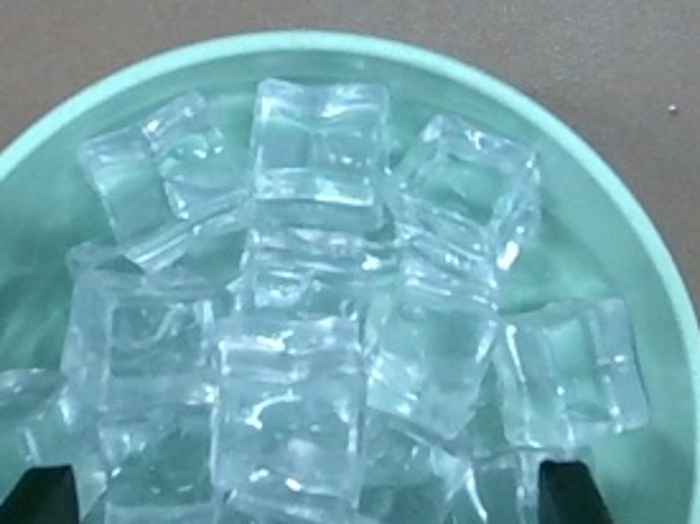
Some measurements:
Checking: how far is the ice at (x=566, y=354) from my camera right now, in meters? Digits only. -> 0.174
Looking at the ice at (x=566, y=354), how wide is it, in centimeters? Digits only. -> 2.4
